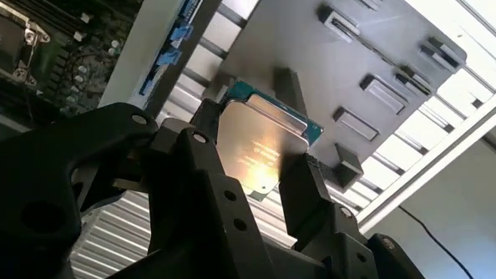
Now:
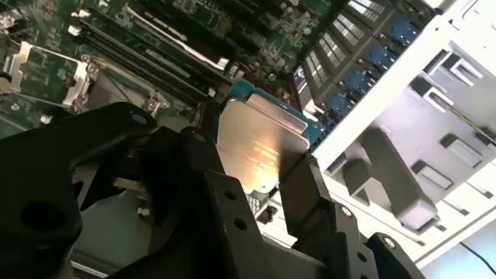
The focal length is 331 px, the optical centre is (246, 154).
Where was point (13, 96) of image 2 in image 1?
out of view
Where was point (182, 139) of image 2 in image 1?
on the gripper
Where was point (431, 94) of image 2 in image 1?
[334, 20]
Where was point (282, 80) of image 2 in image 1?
hidden
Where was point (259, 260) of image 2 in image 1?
on the gripper
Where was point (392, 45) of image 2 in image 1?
out of view
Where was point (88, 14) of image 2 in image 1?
out of view
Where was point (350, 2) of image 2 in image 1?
out of view
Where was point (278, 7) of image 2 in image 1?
out of view
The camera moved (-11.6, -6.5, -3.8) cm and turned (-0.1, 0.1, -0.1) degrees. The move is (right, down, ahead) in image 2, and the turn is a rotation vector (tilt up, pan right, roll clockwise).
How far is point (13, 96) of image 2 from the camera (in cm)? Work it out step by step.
In image 1: out of view, so can't triangulate
Estimated depth ≈ 37.8 cm
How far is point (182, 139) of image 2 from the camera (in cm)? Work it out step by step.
In image 1: it moves with the camera, so can't triangulate
Estimated depth ≈ 10.8 cm
